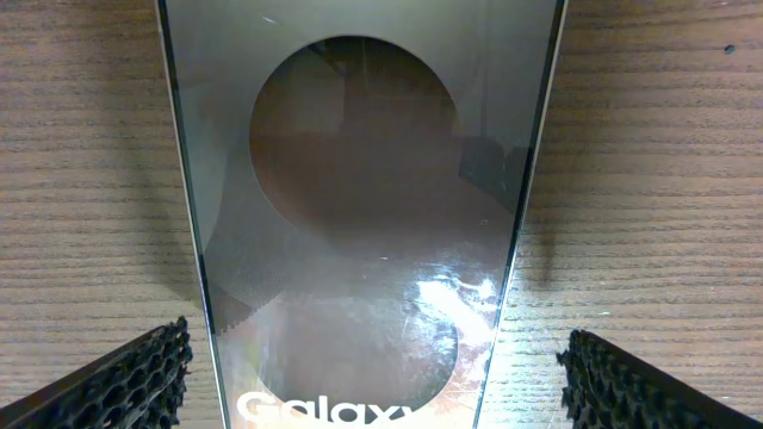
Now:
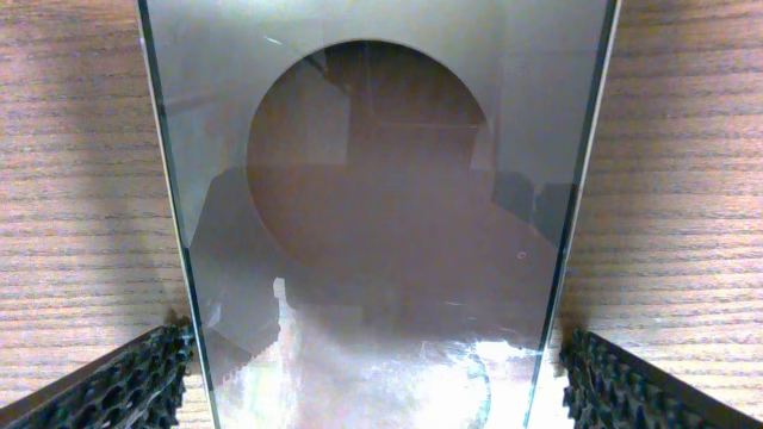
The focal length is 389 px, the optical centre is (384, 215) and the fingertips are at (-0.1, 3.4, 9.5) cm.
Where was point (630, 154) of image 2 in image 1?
[578, 138]
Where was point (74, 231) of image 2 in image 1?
[91, 198]
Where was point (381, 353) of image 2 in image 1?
[363, 307]
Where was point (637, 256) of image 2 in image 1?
[584, 227]
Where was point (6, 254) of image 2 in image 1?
[28, 218]
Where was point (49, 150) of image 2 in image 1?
[70, 125]
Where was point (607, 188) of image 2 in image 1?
[559, 168]
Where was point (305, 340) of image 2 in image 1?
[299, 295]
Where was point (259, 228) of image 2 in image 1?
[259, 194]
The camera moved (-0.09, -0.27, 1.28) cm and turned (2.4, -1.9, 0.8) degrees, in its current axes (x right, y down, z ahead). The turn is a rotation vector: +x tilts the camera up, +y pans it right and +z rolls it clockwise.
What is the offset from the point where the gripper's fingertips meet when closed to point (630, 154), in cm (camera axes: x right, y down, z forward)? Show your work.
Same point in image 1: (578, 138)
Lens distortion: small
With the camera's turn undone = (578, 138) rotated by (-2.4, 1.9, -0.8) degrees = (592, 151)
Shift in x = 592 - 630 = -38 px
Pixels from centre = 592 - 384 = 208 px
Depth = (focal length × move right - pixels from centre × move ahead) / shift = (389 × (-0.09) - 208 × 1.28) / (-38) = (-35.01 - 266.24) / (-38) = -301.25 / (-38) = 7.9 cm
Right of the camera = (x - centre x) × depth / focal length = (630 - 384) × 7.9 / 389 = 5.0 cm
Down from the camera = (y - centre y) × depth / focal length = (154 - 215) × 7.9 / 389 = -1.2 cm
From the fingertips = (right, down, depth) - fingertips = (5.0, -1.2, 7.9) - (-0.1, 3.4, 9.5) = (5.1, -4.6, -1.6) cm
Between the fingers? no
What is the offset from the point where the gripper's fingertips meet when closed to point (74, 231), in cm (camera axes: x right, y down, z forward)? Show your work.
Same point in image 1: (91, 198)
Lens distortion: small
With the camera's turn undone = (91, 198) rotated by (-2.4, 1.9, -0.8) degrees = (111, 218)
Shift in x = 111 - 74 = 37 px
Pixels from centre = 111 - 384 = -273 px
Depth = (focal length × move right - pixels from centre × move ahead) / shift = (389 × (-0.09) - (-273) × 1.28) / 37 = (-35.01 - (-349.44)) / 37 = 314.43 / 37 = 8.5 cm
Right of the camera = (x - centre x) × depth / focal length = (74 - 384) × 8.5 / 389 = -6.8 cm
Down from the camera = (y - centre y) × depth / focal length = (231 - 215) × 8.5 / 389 = 0.3 cm
From the fingertips = (right, down, depth) - fingertips = (-6.8, 0.3, 8.5) - (-0.1, 3.4, 9.5) = (-6.7, -3.1, -1.0) cm
Between the fingers? no
